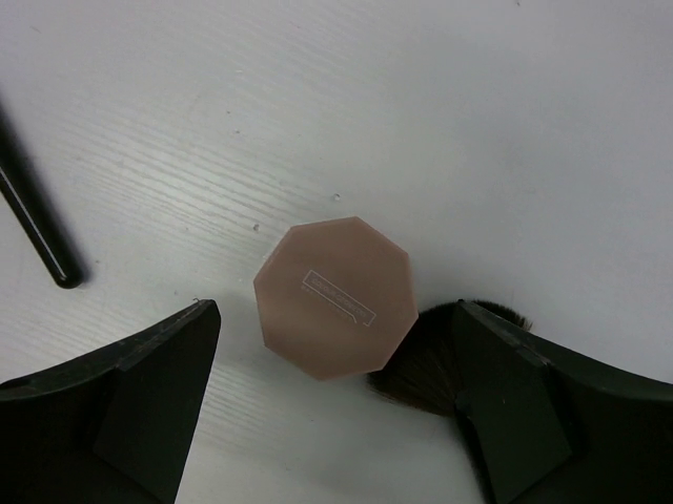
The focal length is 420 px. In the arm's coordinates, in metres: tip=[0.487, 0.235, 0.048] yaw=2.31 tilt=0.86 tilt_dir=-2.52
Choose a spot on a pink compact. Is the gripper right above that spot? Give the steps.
Pink compact: at (337, 273)
Where the gripper would land: (329, 303)
Gap right in the picture ≈ 0.003 m
Gap up in the picture ≈ 0.012 m
Picture right, in the arm's axes = (cos(yaw), sin(yaw)) = (cos(2.31), sin(2.31)) = (-0.674, 0.739)
Picture up, in the arm's axes = (-sin(yaw), cos(yaw)) = (-0.739, -0.674)
Move = gap right · picture right + gap up · picture up = 0.003 · (-0.674, 0.739) + 0.012 · (-0.739, -0.674) = (-0.011, -0.006) m
Goal = tip + move = (0.487, 0.235) + (-0.011, -0.006) = (0.476, 0.229) m
Distance to move = √((-0.011)² + (-0.006)²) = 0.013 m
Lined up (within 0.02 m)? 0.013 < 0.02, so yes
